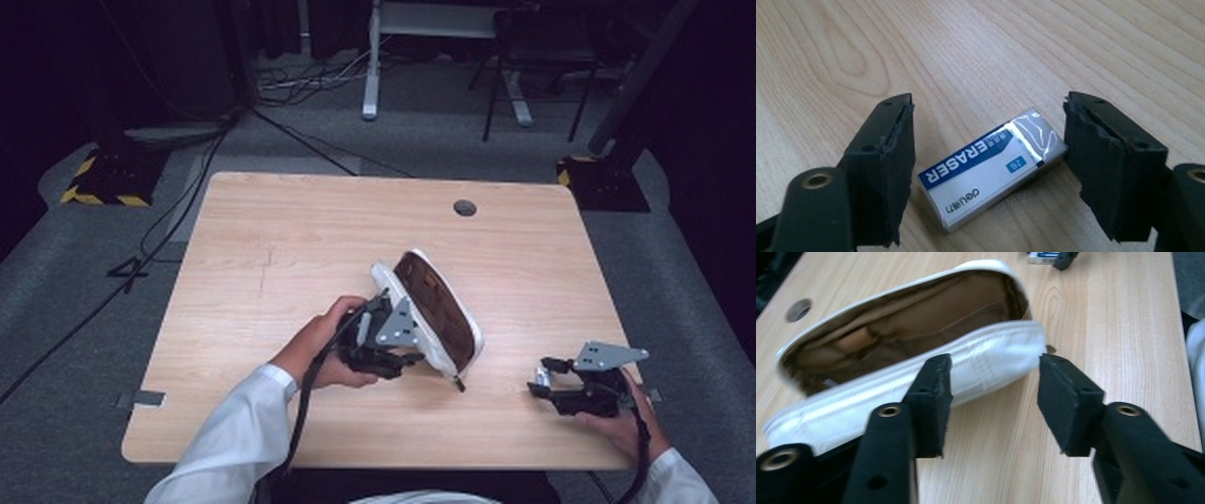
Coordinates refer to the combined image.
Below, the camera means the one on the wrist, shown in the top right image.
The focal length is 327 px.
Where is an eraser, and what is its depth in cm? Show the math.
Pixel: (991, 165)
Endpoints: (932, 205), (1050, 126)
Span in pixels = √((1050 - 932)² + (205 - 126)²) = 142 px
True span ≈ 4.2 cm
Depth = focal length × true span / span in pixels = 327 × 4.2 / 142 = 9.7 cm
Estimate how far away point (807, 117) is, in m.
0.115
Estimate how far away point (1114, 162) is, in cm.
6.8
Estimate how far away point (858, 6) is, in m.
0.144
